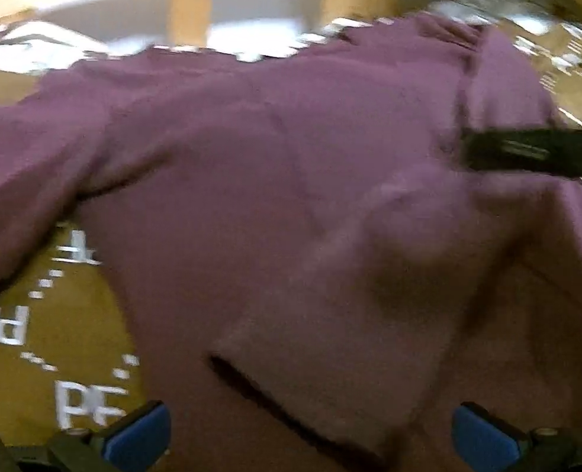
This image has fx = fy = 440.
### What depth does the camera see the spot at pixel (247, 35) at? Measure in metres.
0.508 metres

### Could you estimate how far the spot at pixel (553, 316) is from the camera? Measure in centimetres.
21.7 centimetres

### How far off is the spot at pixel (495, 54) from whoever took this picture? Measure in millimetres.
358 millimetres

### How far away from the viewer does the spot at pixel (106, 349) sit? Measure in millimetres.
201 millimetres

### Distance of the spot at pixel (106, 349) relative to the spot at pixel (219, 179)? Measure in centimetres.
12.2 centimetres

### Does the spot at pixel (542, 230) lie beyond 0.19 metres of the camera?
yes

